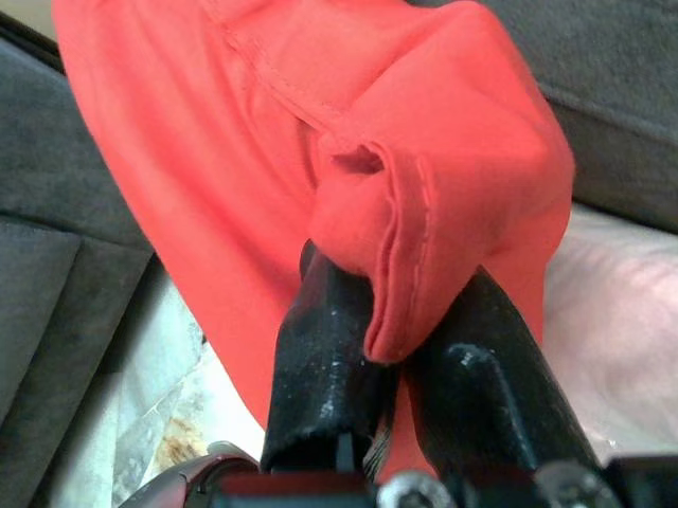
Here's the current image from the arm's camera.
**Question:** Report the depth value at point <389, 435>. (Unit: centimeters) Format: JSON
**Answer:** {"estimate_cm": 6.5}

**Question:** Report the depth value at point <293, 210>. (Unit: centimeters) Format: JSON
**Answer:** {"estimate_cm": 11.5}

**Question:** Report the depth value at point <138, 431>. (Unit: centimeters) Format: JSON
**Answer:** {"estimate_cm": 90.1}

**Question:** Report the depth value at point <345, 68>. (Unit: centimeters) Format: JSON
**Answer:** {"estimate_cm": 10.5}

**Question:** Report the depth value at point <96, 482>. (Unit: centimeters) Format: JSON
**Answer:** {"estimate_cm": 95.8}

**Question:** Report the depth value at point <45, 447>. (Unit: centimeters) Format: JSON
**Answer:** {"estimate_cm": 91.1}

